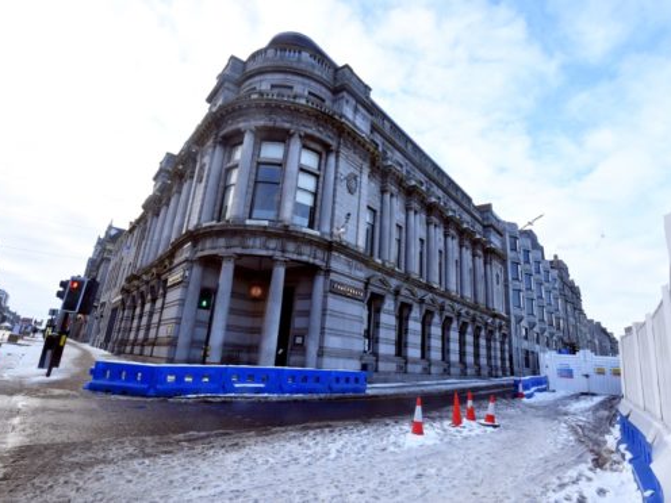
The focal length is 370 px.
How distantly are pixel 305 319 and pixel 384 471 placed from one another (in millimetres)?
12587

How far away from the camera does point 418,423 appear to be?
7.46m

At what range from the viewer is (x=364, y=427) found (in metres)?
8.02

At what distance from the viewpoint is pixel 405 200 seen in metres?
25.4

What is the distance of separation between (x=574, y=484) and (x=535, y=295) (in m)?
44.7

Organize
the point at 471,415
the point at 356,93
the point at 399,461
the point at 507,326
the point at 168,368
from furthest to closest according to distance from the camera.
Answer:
the point at 507,326, the point at 356,93, the point at 168,368, the point at 471,415, the point at 399,461

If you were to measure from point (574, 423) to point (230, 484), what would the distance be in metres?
9.92

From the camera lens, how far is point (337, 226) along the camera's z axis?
18799 millimetres

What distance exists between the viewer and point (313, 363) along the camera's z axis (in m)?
16.0

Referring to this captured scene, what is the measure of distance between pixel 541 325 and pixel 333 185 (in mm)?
38333

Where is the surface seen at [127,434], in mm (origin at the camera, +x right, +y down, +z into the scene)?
(-3478, 3085, 6425)

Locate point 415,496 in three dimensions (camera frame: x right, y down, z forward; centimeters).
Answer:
(93, 283, 417)

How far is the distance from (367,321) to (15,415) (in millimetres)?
15511

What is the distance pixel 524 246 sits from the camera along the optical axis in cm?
4560

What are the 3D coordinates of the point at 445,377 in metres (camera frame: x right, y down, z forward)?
(7.59, 8.66, 24.67)

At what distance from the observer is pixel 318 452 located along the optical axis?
5865 millimetres

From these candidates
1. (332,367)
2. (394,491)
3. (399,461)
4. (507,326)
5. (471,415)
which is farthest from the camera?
(507,326)

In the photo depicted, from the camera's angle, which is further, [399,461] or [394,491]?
[399,461]

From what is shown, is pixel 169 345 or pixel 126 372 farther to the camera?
pixel 169 345

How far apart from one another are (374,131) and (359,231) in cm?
817

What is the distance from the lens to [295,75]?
20.3 metres

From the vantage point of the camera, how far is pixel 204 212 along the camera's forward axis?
18605 millimetres

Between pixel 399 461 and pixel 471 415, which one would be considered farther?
pixel 471 415
